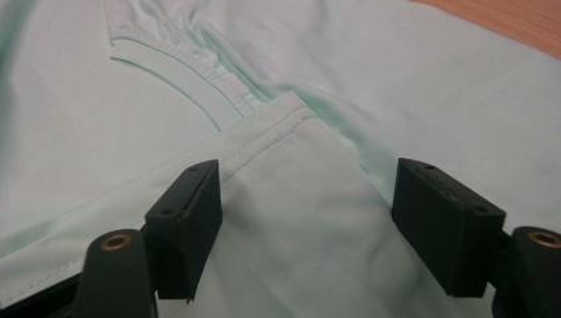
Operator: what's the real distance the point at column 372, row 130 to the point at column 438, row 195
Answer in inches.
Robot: The actual distance between the point at column 372, row 130 and the point at column 438, row 195 is close to 1.8 in.
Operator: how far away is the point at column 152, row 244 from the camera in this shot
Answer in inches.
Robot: In this image, the depth of the point at column 152, row 244 is roughly 2.5 in.
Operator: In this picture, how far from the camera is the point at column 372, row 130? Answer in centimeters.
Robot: The point at column 372, row 130 lies at roughly 11.0 cm from the camera.
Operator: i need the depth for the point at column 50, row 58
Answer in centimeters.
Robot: The camera is separated from the point at column 50, row 58 by 13.9 cm.
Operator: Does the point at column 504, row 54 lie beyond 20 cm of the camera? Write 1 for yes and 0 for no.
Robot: 0
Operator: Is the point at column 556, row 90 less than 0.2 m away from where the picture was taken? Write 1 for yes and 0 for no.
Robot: 1
